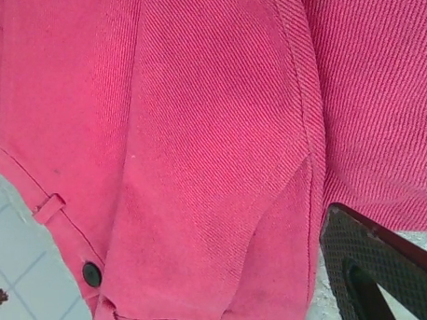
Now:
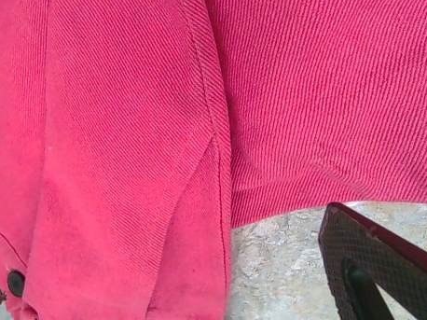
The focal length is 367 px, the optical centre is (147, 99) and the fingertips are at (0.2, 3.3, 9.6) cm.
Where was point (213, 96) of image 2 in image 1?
[312, 118]
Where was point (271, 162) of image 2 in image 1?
[371, 185]
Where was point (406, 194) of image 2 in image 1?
out of view
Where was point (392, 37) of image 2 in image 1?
out of view
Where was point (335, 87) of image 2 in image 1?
out of view
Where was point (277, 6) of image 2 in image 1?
[392, 31]
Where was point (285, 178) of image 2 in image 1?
[384, 201]
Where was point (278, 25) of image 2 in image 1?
[392, 50]
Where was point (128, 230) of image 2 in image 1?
[211, 241]
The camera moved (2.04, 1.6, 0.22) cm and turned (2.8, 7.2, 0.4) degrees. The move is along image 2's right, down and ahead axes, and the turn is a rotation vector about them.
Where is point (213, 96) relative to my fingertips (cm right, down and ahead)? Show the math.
Same point in image 1: (312, 118)
Lens distortion: small
Corrected for the turn = (312, 118) rotated by (-2.8, -7.2, -0.4) degrees = (260, 134)
Shift in x = 260 − 213 = 47 px
Pixels from centre = 260 − 147 = 113 px
Depth = (focal length × move right − pixels from centre × move ahead) / shift = (367 × 2.04 − 113 × 0.22) / 47 = (748.68 − 24.86) / 47 = 723.82 / 47 = 15.4 cm
Right of the camera = (x − centre x) × depth / focal length = (213 − 147) × 15.4 / 367 = 2.8 cm
Down from the camera = (y − centre y) × depth / focal length = (96 − 99) × 15.4 / 367 = -0.1 cm
From the fingertips = (right, down, depth) − fingertips = (2.8, -0.1, 15.4) − (0.2, 3.3, 9.6) = (2.6, -3.4, 5.8) cm
Would the fingertips close on that exact spot? no
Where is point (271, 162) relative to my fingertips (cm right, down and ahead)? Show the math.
Same point in image 1: (371, 185)
Lens distortion: small
Corrected for the turn = (371, 185) rotated by (-2.8, -7.2, -0.4) degrees = (315, 197)
Shift in x = 315 − 271 = 44 px
Pixels from centre = 315 − 147 = 168 px
Depth = (focal length × move right − pixels from centre × move ahead) / shift = (367 × 2.04 − 168 × 0.22) / 44 = (748.68 − 36.96) / 44 = 711.72 / 44 = 16.2 cm
Right of the camera = (x − centre x) × depth / focal length = (271 − 147) × 16.2 / 367 = 5.5 cm
Down from the camera = (y − centre y) × depth / focal length = (162 − 99) × 16.2 / 367 = 2.8 cm
From the fingertips = (right, down, depth) − fingertips = (5.5, 2.8, 16.2) − (0.2, 3.3, 9.6) = (5.3, -0.5, 6.6) cm
Would the fingertips close on that exact spot? no
